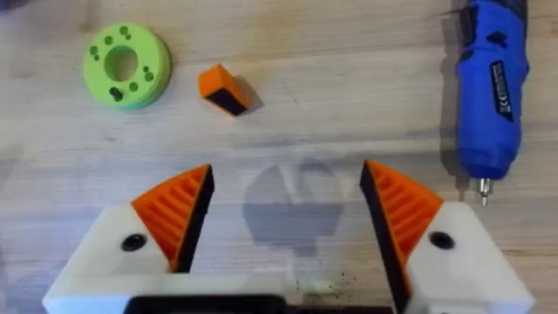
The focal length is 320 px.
Can I get the width of the green disc? Answer in a sentence.
Measured across, the green disc comes to 9.1 cm.
What's the depth to the blue screwdriver? Answer in a sentence.
Measured from the camera, the blue screwdriver is 26.1 cm away.
Compute the depth of the green disc in camera coordinates. Answer in a sentence.
The z-distance from the camera to the green disc is 32.3 cm.
